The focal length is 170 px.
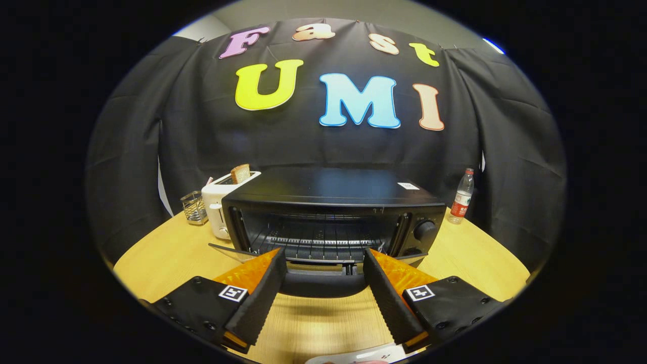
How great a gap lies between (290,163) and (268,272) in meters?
0.623

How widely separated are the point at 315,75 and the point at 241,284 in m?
0.808

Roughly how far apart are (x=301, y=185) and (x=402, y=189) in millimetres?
190

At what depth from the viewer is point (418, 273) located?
0.088 m

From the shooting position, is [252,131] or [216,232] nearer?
[216,232]

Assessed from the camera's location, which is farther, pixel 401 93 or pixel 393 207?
pixel 401 93

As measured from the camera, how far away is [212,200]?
1.054 feet

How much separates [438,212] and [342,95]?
2.091ft

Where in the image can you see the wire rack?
(318,240)

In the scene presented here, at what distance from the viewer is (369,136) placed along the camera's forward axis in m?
0.663

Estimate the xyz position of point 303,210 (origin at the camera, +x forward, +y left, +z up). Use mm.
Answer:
(222, 34, -34)

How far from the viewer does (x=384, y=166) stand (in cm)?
70.9

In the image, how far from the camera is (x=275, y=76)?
552 millimetres

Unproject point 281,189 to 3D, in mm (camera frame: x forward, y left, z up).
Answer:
(278, 80, -2)

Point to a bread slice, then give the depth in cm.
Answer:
(240,173), 42.8 cm

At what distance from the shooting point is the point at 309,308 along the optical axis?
204mm

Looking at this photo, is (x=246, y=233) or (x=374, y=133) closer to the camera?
(x=246, y=233)

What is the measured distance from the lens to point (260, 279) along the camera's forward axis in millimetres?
86

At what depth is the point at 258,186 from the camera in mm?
289
